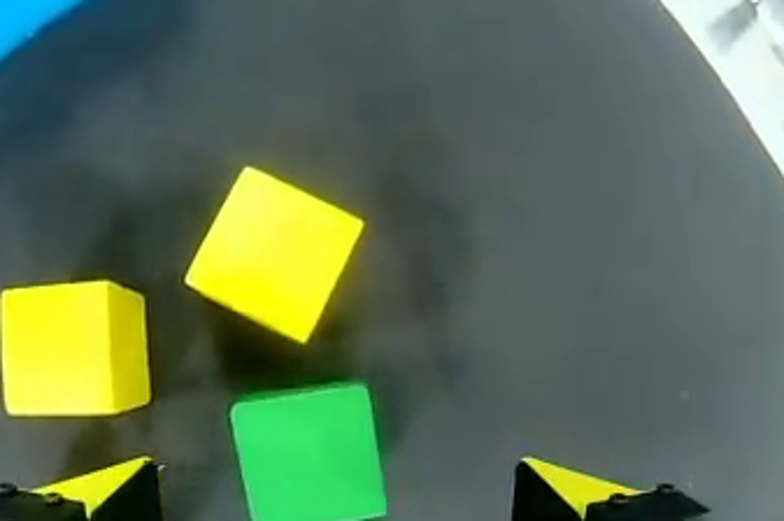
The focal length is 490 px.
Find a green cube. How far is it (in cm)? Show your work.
Location: (308, 459)
Edges: (240, 469), (378, 447)
Size in the image = √((378 − 240)² + (469 − 447)²) = 140 px
Real size ≈ 2.9 cm
Depth = focal length × real size ÷ size in the image = 490 × 2.9 ÷ 140 = 10.2 cm
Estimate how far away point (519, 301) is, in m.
0.134
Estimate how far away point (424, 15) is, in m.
0.143
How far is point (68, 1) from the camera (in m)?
0.130
